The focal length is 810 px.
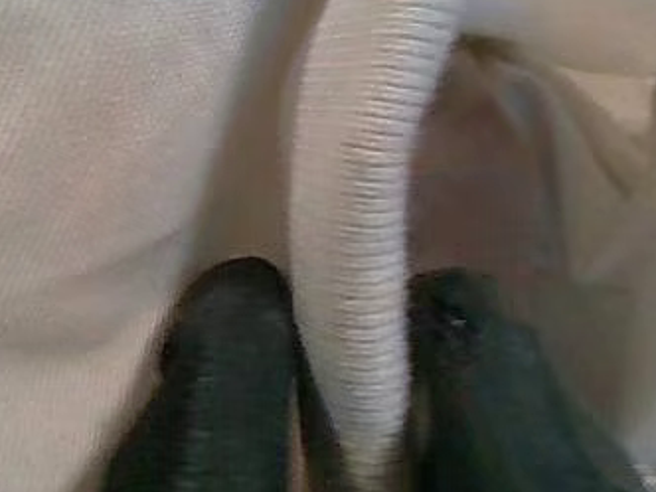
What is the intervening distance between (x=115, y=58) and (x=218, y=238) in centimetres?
2.4

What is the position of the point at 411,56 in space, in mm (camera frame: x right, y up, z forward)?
(7, 17, 72)

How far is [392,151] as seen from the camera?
0.07m

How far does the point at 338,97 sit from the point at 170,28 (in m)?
0.02

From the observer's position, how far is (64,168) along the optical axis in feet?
0.28

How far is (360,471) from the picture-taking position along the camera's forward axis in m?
0.07

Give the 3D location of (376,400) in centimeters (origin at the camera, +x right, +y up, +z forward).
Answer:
(0.4, -1.4, 7.3)

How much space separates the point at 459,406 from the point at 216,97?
44 millimetres

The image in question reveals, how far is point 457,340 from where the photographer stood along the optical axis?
74mm

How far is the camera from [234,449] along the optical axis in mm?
62

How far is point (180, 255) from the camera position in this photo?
9.4cm

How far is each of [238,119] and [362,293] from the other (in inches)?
1.17

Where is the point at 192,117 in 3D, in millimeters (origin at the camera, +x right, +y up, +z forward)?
(-15, 14, 90)

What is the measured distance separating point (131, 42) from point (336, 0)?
0.076 feet

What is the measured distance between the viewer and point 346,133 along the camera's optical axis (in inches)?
2.91

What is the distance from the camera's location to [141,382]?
91 mm

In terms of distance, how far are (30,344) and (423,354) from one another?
4.4 centimetres

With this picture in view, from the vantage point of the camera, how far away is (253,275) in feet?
0.30
